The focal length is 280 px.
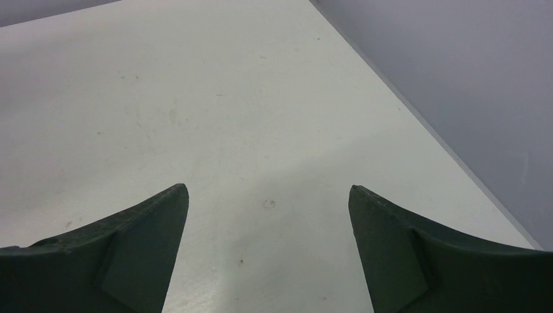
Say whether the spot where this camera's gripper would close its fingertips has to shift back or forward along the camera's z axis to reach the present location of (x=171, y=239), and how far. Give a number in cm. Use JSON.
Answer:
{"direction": "back", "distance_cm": 2.6}

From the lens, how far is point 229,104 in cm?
30.9

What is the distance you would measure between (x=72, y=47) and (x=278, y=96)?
0.277 m

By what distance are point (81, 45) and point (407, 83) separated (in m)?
0.415

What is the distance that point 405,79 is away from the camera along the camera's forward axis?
1.134 ft

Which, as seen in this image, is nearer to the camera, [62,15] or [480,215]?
[480,215]

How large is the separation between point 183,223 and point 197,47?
0.282m

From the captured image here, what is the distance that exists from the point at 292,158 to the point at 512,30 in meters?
0.209

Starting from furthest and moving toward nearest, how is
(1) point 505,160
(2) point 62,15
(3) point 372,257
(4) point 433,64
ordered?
(2) point 62,15 > (4) point 433,64 > (1) point 505,160 > (3) point 372,257

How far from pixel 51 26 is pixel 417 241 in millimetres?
500

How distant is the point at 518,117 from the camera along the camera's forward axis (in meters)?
0.244

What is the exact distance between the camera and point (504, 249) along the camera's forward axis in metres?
0.068

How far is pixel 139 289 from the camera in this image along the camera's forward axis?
95 millimetres

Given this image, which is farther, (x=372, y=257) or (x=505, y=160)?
(x=505, y=160)

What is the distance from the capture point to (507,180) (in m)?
0.271

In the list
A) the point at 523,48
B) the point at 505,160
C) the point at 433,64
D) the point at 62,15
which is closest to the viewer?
the point at 523,48

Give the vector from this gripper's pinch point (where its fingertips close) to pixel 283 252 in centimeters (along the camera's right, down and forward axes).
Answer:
(1.1, 5.8, 7.7)

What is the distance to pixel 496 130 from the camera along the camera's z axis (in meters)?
0.265

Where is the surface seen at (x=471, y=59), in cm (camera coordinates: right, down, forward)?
(18.6, -9.2, 26.5)

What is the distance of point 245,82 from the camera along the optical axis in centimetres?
32.7

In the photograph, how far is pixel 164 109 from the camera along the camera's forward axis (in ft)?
1.002

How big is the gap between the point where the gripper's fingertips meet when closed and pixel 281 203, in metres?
0.102

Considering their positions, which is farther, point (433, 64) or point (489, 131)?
point (433, 64)

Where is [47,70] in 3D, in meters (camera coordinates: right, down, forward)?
(-0.274, -0.104, 0.337)

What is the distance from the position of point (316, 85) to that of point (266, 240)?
0.186 metres

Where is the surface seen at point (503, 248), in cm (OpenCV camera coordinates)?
(5.8, 2.3, 7.1)

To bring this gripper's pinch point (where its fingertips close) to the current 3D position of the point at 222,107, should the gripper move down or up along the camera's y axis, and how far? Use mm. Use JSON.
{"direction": "up", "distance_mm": 70}
